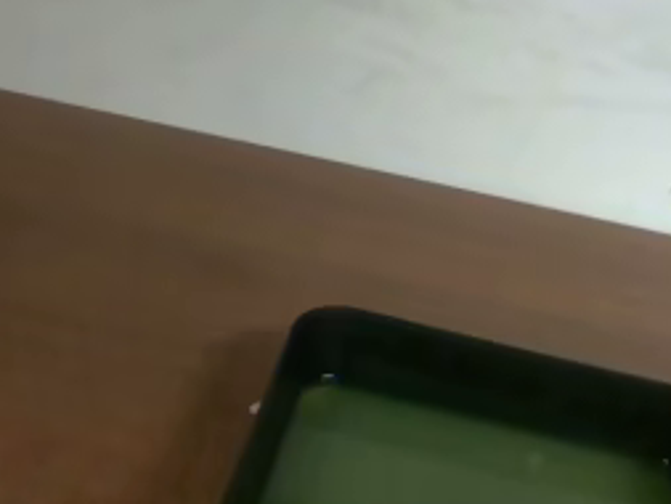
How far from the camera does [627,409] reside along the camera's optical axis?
37.6 cm

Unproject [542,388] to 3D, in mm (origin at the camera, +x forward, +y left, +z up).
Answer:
(380, -91, -60)

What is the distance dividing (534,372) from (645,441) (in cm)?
5.9

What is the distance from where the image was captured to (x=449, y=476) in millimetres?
354

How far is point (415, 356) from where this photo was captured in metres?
0.386

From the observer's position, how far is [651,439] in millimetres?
379

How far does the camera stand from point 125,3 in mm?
623

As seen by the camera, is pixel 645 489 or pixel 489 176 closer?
pixel 645 489

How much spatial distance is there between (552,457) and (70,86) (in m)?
0.465

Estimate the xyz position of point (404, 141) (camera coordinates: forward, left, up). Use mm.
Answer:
(632, -50, 80)

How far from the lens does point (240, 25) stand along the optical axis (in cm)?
61.6

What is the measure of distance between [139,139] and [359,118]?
160mm

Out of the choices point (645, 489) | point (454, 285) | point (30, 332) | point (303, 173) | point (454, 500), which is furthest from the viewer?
point (303, 173)

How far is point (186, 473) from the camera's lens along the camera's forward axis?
337 millimetres

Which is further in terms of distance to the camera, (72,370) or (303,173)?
(303,173)

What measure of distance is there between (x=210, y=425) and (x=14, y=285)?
5.53 inches

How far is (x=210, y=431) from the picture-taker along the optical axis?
0.361 metres

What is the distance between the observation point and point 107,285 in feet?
1.459

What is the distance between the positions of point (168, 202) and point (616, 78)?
0.312 metres

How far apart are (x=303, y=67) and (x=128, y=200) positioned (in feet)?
0.556

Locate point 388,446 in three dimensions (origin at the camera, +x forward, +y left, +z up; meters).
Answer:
(0.362, -0.022, -0.082)

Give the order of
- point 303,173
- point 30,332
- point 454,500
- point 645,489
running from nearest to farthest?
1. point 454,500
2. point 645,489
3. point 30,332
4. point 303,173
